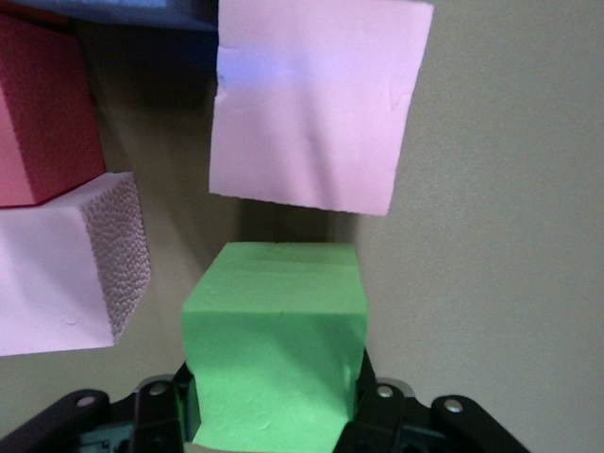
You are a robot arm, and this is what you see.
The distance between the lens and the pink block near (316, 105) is 0.11 m.
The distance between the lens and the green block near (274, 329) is 0.11 m.
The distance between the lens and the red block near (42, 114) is 0.13 m.
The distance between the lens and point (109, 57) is 0.16 m.
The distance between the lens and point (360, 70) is 0.10 m.
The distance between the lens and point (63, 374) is 0.23 m.
